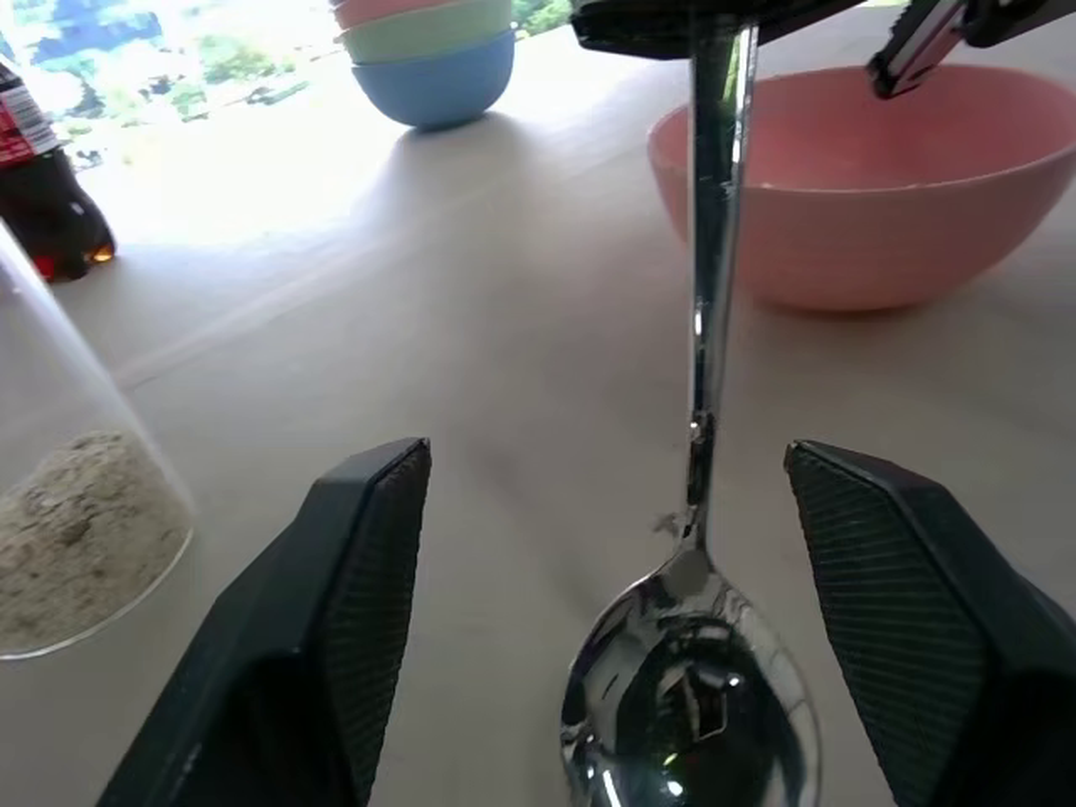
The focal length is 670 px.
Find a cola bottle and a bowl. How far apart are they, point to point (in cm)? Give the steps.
Cola bottle: pixel (46, 209), depth ≈ 36.6 cm
Bowl: pixel (443, 91), depth ≈ 48.3 cm
Difference across the image ≈ 23.8 cm
Depth difference = 48.3 - 36.6 = 11.7 cm
Straight-line distance = sqrt(difference across the image^2 + depth difference^2) = sqrt(23.8^2 + 11.7^2) = 26.5 cm
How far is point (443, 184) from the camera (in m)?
0.417
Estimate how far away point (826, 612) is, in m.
0.094
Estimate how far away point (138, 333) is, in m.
0.319
